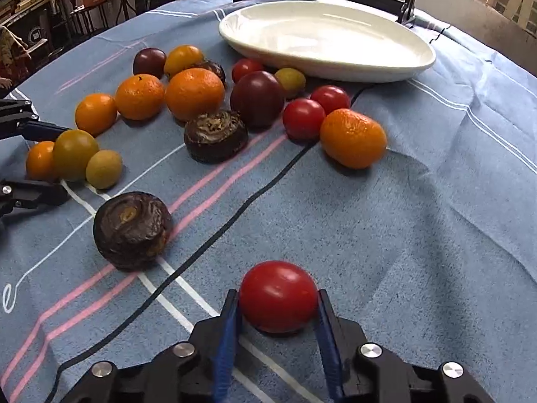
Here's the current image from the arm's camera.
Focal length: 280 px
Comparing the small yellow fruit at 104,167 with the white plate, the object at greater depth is the white plate.
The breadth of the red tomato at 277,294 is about 32 mm.
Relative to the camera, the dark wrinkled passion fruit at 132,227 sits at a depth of 121 mm.
